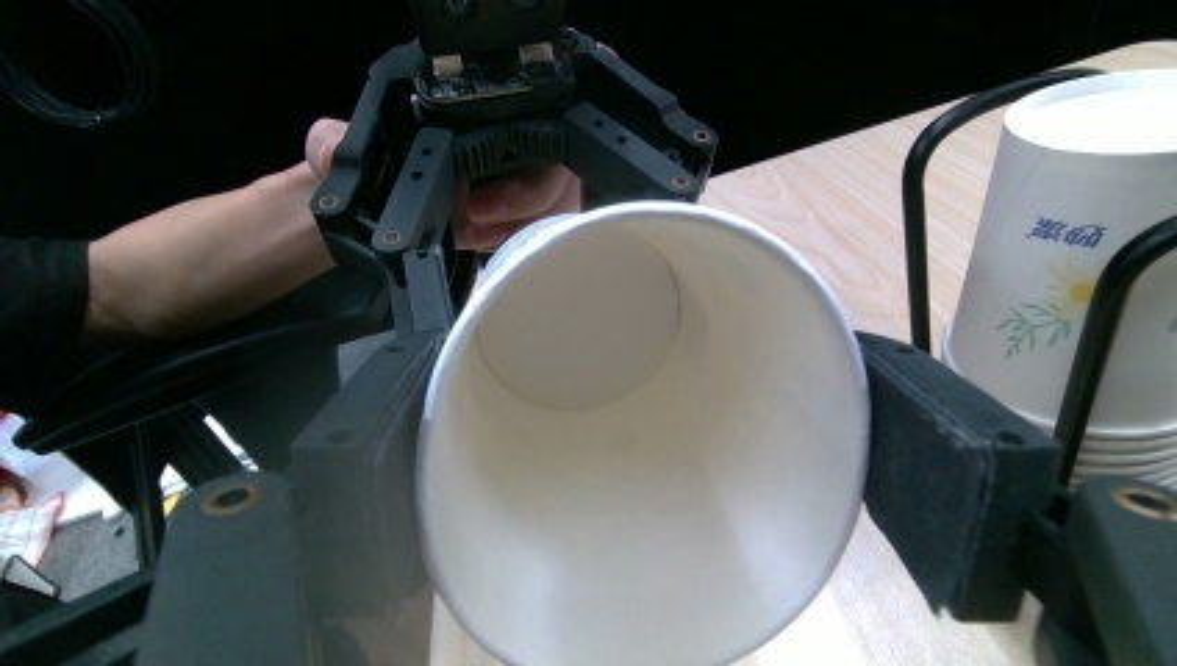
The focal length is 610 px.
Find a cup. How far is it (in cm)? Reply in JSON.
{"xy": [642, 442], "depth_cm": 13.8}
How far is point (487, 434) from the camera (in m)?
0.12
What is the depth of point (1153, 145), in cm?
13.5
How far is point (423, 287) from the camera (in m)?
0.14
